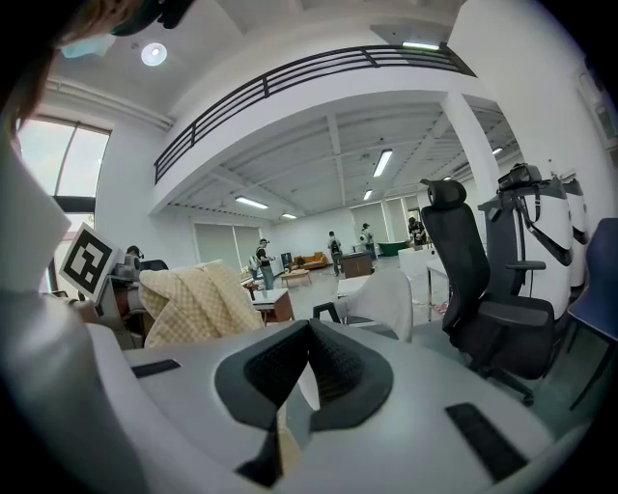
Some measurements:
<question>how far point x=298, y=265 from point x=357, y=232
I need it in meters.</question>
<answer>2.465m</answer>
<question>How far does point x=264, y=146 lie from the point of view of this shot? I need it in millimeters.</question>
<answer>1916mm</answer>
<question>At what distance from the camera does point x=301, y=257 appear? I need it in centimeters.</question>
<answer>526.1cm</answer>
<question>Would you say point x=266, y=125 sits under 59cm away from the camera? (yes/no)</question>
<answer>no</answer>
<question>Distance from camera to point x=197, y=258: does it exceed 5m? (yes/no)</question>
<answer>no</answer>
